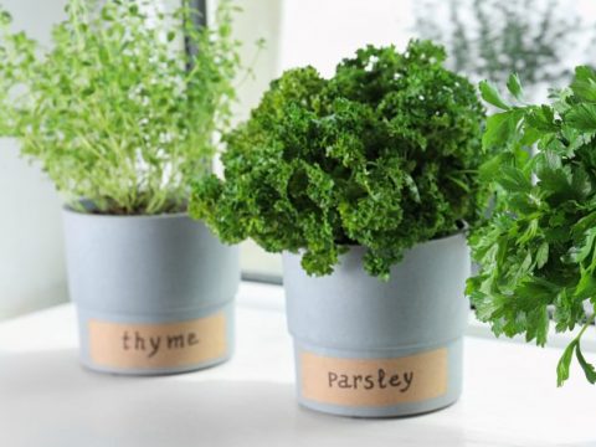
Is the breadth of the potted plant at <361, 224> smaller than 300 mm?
Yes
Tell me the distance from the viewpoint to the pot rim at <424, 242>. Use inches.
About 45.8 in
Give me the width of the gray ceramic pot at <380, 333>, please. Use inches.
About 4.9 in
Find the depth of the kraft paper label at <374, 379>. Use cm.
About 118.2 cm
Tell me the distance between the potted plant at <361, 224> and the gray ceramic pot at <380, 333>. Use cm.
About 9.5 cm
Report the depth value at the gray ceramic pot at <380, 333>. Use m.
About 1.169 m
